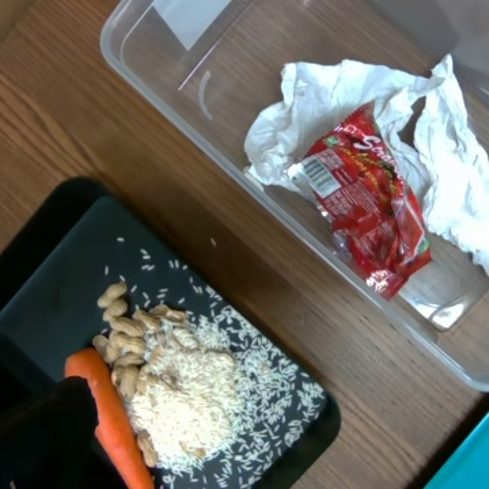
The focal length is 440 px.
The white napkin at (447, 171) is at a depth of 32 cm.
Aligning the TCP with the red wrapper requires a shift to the right.
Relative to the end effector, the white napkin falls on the right.
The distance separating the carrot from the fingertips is 29 cm.
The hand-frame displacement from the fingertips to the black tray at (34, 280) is 22 cm to the left, 11 cm down and 24 cm forward.
